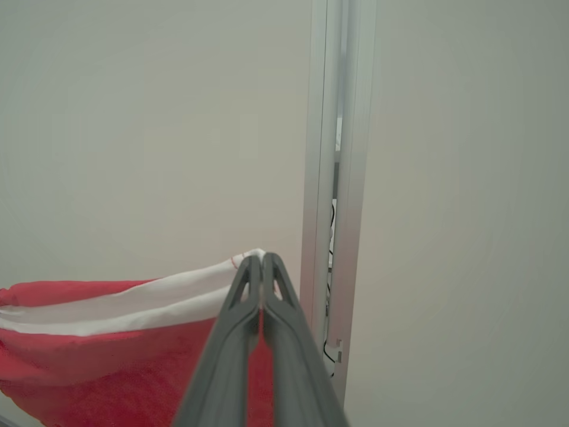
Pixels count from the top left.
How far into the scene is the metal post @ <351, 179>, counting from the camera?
0.420m

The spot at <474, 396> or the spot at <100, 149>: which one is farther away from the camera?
The spot at <100, 149>

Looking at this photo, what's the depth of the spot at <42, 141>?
0.554m

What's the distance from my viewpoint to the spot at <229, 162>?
0.461m

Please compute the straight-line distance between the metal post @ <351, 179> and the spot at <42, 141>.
0.606m

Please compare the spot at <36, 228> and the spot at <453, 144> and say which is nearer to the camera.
The spot at <453, 144>

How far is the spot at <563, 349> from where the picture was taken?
0.320m

